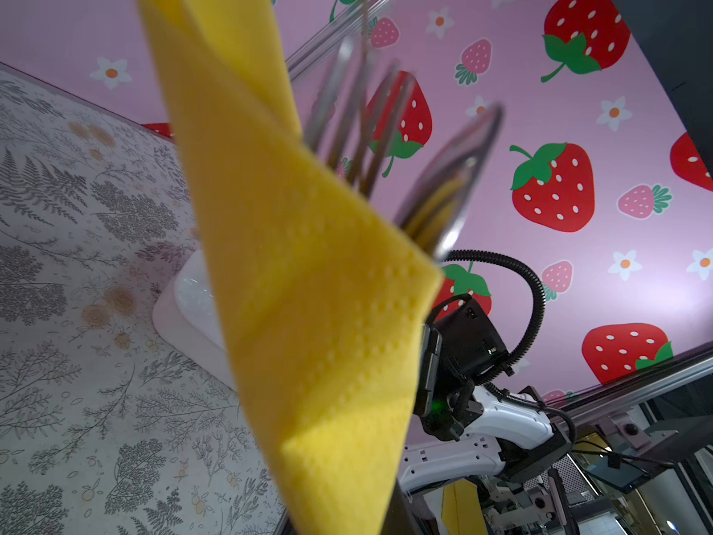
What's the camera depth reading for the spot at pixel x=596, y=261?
Roughly 662 millimetres
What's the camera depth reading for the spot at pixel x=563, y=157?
Roughly 661 millimetres
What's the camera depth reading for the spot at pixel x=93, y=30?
Roughly 476 millimetres
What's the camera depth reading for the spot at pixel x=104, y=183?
Roughly 470 millimetres
